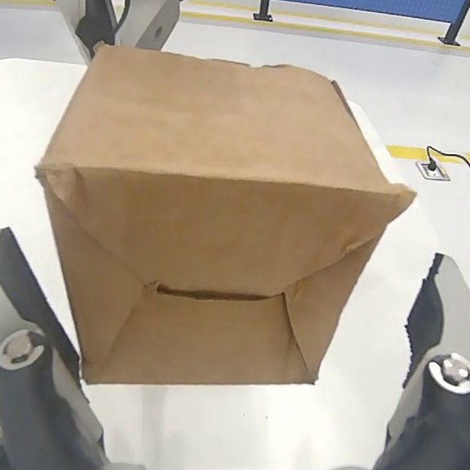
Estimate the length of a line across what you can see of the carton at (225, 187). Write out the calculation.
Real size: about 10.0 cm
Endpoints: (225, 61), (225, 384)
Apparent size = 384 - 61 = 323 px
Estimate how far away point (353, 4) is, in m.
2.828
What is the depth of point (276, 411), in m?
0.282
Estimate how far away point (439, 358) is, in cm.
8.3
